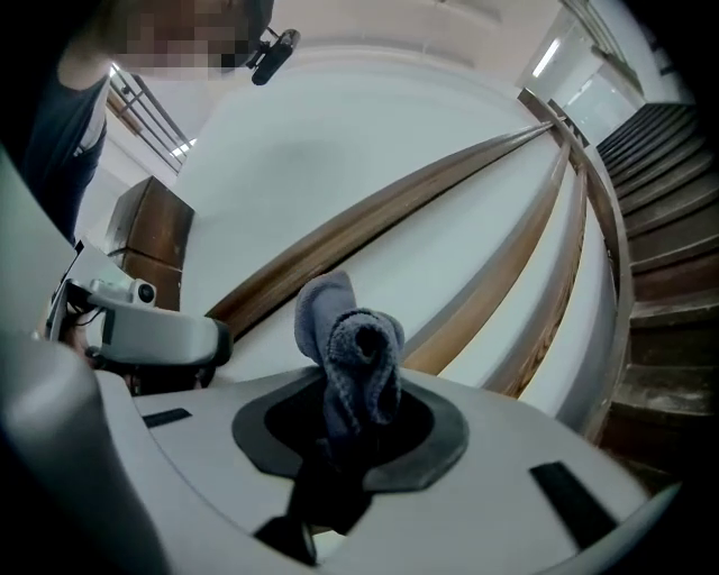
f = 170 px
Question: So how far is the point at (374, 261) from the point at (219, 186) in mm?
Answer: Roughly 418 millimetres.

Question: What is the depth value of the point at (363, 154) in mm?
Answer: Roughly 340 millimetres.

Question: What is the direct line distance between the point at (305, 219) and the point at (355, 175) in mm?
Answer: Roughly 147 millimetres.

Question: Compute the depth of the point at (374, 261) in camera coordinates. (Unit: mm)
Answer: Roughly 298 millimetres.

